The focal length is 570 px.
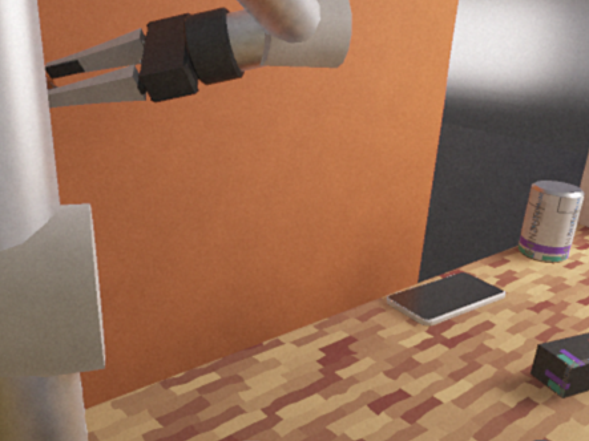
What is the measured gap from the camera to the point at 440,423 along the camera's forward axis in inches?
19.01

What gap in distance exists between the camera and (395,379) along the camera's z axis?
542 millimetres

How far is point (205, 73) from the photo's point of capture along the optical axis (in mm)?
601

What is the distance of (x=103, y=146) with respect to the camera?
788mm

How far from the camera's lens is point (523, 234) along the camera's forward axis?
854 mm

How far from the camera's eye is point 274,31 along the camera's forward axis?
1.799 ft

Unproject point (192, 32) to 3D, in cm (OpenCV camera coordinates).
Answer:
(-10.2, -18.8, 58.5)

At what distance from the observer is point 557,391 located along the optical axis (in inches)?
20.69

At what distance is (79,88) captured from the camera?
1.997 feet

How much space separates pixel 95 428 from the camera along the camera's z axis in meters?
0.463
